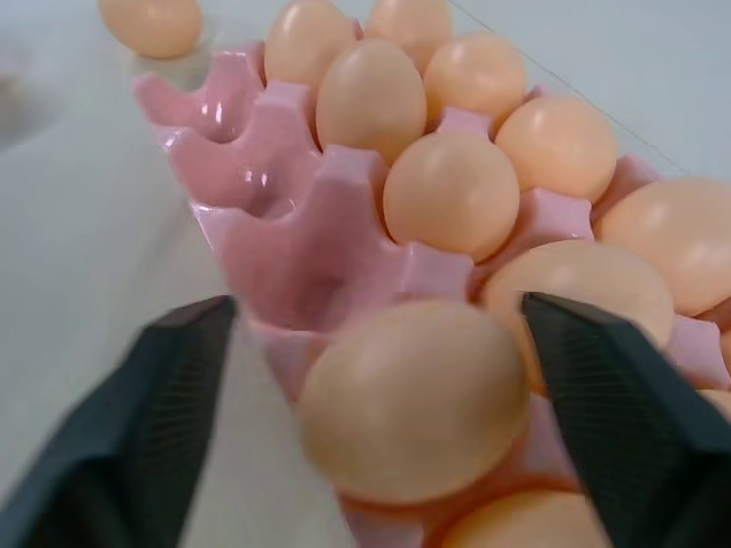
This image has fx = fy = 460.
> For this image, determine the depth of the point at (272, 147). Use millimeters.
162
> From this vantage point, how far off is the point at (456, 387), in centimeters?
8.4
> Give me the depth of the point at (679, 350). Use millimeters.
116
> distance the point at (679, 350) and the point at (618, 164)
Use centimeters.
6.8
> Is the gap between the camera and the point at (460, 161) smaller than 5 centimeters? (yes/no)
No.
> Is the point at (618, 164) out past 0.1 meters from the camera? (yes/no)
Yes.
